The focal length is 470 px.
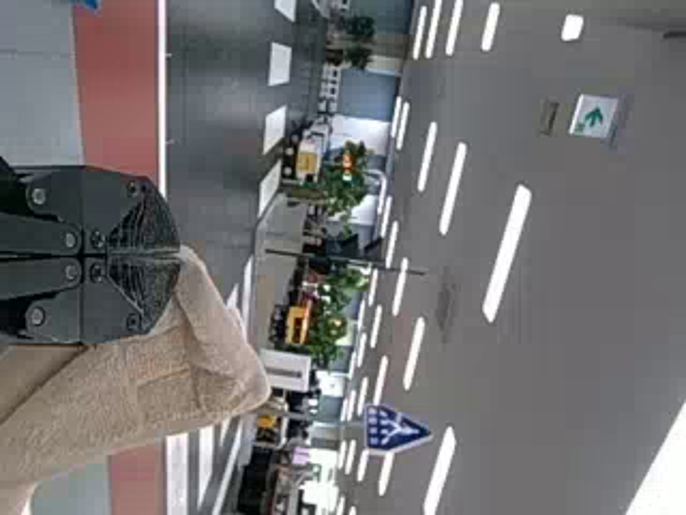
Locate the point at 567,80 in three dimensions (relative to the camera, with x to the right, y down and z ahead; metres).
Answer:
(1.673, -1.324, 3.473)

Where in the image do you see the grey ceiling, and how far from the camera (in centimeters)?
[663,226], 226.3 centimeters

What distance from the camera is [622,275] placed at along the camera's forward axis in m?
2.531

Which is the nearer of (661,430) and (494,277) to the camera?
(661,430)

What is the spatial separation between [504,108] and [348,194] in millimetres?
4763

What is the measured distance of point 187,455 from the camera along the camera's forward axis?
450.3 cm

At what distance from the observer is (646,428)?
7.248ft

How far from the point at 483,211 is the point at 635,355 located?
2823 millimetres

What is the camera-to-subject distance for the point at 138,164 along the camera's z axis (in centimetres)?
252.2

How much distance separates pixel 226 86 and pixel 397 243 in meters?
6.785

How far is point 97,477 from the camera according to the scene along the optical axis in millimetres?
2535

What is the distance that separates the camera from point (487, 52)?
562.8cm

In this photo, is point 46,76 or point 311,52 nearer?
point 46,76

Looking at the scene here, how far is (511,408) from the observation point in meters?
3.684

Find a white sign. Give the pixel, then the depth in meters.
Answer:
[594, 114], 2.711 meters

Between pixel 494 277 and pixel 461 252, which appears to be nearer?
pixel 494 277

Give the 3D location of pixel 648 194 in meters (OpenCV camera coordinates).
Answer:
(1.579, -0.328, 2.409)

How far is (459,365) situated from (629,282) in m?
2.855

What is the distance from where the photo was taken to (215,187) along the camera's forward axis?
4.243 metres

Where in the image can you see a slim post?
[314,415]

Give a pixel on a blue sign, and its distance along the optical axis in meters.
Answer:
(395, 430), 3.334 meters
